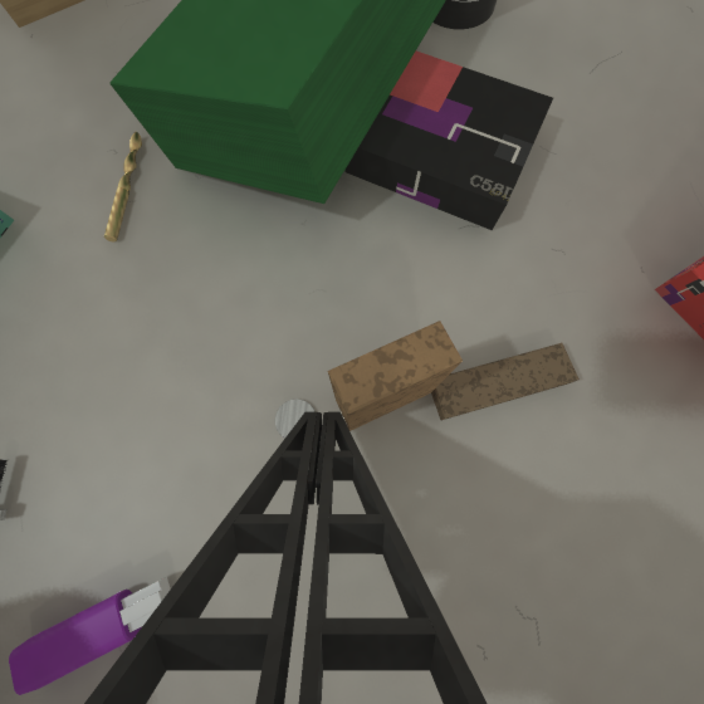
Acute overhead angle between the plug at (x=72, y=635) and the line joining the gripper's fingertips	26°
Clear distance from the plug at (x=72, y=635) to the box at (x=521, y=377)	5.0 inches
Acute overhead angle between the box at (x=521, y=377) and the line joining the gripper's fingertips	16°
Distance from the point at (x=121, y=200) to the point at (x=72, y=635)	7.6 inches
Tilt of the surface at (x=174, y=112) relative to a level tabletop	90°
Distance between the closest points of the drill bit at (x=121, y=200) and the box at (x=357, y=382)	5.5 inches
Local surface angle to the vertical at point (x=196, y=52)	77°
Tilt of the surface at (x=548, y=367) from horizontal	0°
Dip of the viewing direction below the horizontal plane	73°
